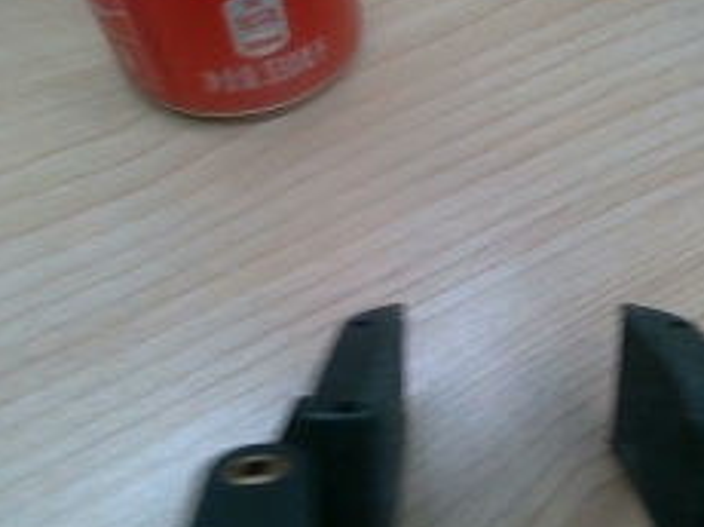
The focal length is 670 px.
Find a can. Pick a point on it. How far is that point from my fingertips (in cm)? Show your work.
Where the fingertips would meet: at (503, 366), depth ~ 11.4 cm
Can: at (215, 26), depth ~ 12.4 cm
Forward = object depth - fingertip depth = 12.4 - 11.4 = 1.0 cm
Right of the fingertips ~ -5.3 cm
Down from the fingertips ~ -6.3 cm
Distance = sqrt(forward**2 + right**2 + down**2) = sqrt(1.0**2 + (-5.3)**2 + (-6.3)**2) = 8.3 cm
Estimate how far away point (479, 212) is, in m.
0.135
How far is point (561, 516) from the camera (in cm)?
10.6
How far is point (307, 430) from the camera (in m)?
0.072
